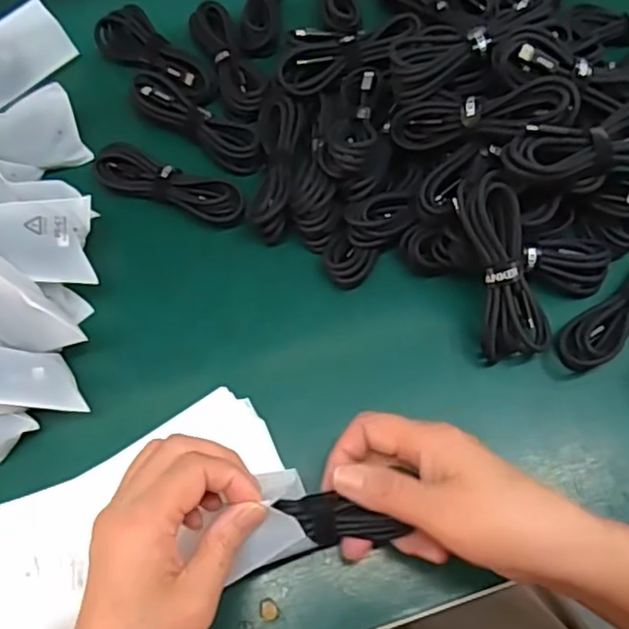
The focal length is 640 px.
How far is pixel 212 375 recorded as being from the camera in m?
0.415

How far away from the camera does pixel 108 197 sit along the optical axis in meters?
0.455

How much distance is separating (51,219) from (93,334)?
7.9 cm

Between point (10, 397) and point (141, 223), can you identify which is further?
point (141, 223)

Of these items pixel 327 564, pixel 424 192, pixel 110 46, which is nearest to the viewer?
pixel 327 564

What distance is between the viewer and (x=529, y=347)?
39.3 centimetres

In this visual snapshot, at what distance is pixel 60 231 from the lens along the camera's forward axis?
392 millimetres

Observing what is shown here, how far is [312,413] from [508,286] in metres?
0.146

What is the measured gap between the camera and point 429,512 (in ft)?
0.976

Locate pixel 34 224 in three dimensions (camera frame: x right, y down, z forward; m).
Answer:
(-0.173, -0.055, 0.390)

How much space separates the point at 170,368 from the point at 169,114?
0.624 feet

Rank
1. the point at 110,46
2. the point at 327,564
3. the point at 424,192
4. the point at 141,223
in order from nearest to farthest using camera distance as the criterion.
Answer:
the point at 327,564
the point at 424,192
the point at 141,223
the point at 110,46

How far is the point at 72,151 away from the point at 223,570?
328 millimetres

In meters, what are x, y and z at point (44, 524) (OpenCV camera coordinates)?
(-0.160, 0.124, 0.363)

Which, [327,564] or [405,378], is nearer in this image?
[327,564]

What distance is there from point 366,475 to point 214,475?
0.250 ft

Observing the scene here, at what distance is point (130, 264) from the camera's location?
443 millimetres

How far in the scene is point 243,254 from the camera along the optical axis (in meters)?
0.443

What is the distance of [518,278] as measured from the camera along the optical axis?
392mm

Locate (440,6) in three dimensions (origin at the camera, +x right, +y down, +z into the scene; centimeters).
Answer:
(9.3, -22.9, 49.2)

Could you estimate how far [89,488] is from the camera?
0.377 meters

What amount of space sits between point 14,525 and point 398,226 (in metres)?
0.301

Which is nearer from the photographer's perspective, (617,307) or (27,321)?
(27,321)
